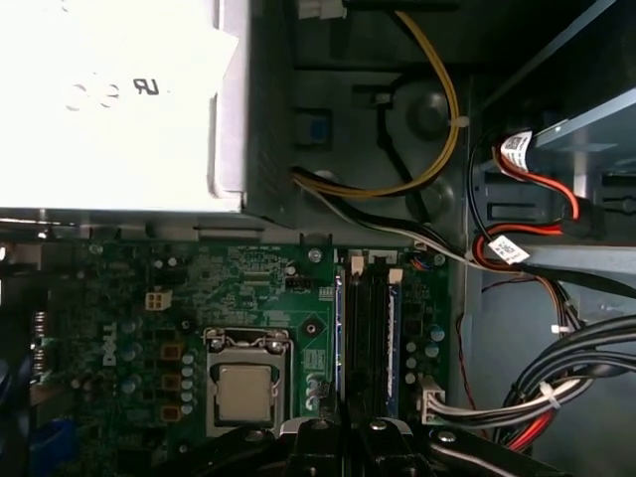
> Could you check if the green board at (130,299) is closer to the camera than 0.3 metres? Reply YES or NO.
YES
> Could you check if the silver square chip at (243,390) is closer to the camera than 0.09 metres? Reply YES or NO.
NO
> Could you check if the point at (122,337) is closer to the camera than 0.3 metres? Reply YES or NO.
YES
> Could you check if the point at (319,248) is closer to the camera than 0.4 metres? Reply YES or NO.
YES
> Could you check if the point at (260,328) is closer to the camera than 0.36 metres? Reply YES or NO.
YES
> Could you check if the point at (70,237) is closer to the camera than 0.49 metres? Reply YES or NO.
YES
